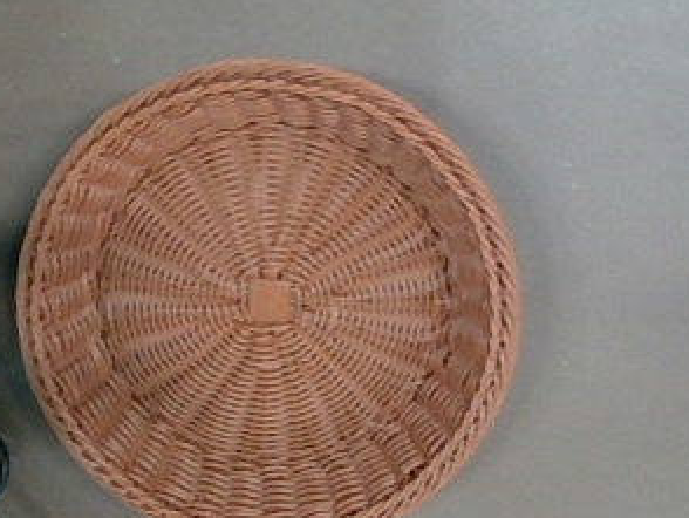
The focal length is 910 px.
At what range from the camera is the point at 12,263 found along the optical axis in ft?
1.88

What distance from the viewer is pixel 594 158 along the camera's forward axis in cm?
56.4

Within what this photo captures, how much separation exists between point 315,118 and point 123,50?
0.420 feet

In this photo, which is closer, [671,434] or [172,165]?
[172,165]

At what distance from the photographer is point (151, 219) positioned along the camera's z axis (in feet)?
1.82

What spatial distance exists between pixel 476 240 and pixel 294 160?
0.390 feet

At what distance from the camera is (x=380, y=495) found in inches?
21.94

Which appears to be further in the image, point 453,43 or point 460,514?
point 460,514

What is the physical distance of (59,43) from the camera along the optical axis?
1.797 feet

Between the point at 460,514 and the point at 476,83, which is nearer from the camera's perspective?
the point at 476,83

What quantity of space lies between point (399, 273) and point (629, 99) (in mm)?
175

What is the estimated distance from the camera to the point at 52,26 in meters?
0.55

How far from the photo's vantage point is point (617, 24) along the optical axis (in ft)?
1.80

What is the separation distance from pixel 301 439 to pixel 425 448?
0.268 ft

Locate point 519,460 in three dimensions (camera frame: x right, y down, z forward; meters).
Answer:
(0.115, 0.133, 0.604)

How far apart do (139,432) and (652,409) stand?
331mm

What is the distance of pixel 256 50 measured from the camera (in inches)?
21.61

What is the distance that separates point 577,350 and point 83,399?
31.2cm

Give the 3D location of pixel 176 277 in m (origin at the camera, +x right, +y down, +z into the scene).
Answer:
(-0.104, 0.012, 0.559)

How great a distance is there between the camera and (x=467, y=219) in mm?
519

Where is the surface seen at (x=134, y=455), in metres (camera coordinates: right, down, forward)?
(-0.130, 0.122, 0.560)
